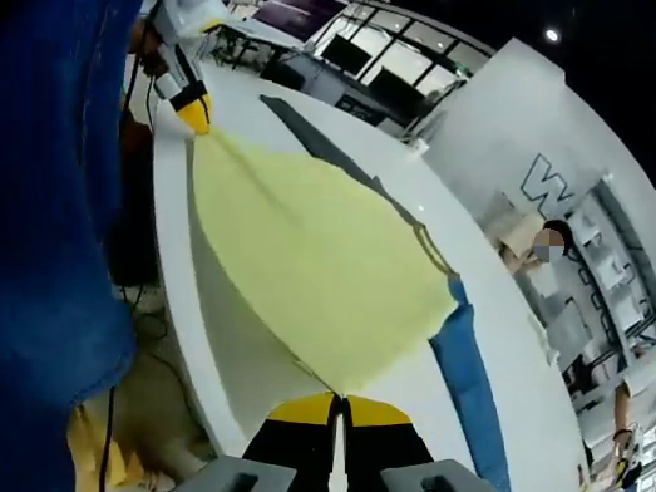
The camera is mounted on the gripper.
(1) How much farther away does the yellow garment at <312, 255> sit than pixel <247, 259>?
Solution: roughly 5.2 centimetres
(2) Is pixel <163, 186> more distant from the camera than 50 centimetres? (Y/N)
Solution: N
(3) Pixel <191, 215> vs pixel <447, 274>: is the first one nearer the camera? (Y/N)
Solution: Y
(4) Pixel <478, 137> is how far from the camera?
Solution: roughly 244.5 centimetres
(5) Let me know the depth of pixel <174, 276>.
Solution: roughly 18.1 centimetres
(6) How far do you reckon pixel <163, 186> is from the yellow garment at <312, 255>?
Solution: roughly 17.5 centimetres
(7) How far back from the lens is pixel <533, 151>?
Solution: roughly 206.5 centimetres
